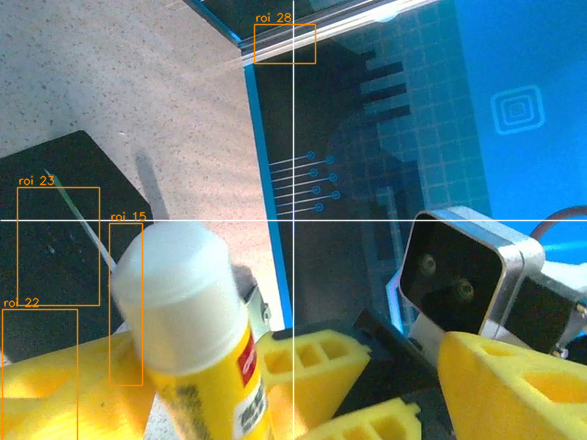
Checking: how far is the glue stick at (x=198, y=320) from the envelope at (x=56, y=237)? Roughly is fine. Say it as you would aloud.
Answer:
Twelve inches.
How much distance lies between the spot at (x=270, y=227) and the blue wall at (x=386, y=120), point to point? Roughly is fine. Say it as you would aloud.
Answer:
Thirteen inches.
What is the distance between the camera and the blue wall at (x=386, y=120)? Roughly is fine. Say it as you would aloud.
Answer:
Twenty-eight inches.
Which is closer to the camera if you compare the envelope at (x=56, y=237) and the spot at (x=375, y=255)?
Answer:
The envelope at (x=56, y=237).
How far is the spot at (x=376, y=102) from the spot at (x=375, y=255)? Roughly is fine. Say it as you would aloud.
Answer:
Twelve inches.
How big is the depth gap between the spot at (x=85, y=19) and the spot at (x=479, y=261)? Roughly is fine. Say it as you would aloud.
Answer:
Ten inches.
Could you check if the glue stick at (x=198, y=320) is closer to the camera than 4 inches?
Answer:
Yes.
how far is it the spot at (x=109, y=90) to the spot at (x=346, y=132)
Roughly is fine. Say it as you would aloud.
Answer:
Eighteen inches.
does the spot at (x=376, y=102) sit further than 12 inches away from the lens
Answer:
Yes.
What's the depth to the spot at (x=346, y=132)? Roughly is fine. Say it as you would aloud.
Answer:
Twenty-nine inches.
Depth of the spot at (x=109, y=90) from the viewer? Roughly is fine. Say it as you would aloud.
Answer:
Fifteen inches.
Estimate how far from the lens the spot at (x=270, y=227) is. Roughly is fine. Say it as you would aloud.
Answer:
Thirty inches.
